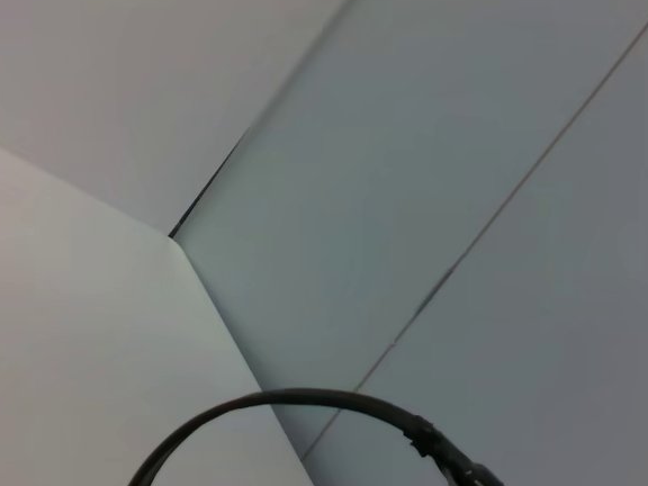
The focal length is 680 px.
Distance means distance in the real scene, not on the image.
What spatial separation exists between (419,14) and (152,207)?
0.38 meters

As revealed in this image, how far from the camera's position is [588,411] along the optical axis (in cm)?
42.2

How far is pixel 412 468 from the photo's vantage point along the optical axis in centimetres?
49.7

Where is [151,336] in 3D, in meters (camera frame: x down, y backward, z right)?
(0.079, -0.572, -0.145)

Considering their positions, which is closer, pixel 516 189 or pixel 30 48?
pixel 516 189

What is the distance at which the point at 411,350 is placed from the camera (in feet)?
1.77

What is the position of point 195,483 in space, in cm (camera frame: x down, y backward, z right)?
(15.3, -43.3, -8.2)

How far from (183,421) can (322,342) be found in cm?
16.1

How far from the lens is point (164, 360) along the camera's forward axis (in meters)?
0.55

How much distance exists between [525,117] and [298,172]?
0.867 feet

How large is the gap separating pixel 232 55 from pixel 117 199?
0.21 metres

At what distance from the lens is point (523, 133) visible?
1.789 feet

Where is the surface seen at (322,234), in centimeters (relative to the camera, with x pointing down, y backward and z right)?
(-0.8, -66.7, -0.2)

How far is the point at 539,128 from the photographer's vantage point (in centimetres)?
53.6

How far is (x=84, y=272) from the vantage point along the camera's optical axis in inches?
23.36

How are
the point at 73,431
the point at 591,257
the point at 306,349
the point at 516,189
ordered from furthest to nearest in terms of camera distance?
the point at 306,349
the point at 516,189
the point at 591,257
the point at 73,431

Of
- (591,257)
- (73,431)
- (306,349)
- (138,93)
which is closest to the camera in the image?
(73,431)

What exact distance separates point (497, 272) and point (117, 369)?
28.7 cm

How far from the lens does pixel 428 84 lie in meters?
0.64

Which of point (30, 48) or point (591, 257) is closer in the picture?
point (591, 257)

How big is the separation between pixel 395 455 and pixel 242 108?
0.46 metres

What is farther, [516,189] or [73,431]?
[516,189]

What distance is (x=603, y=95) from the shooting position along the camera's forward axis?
0.51 meters
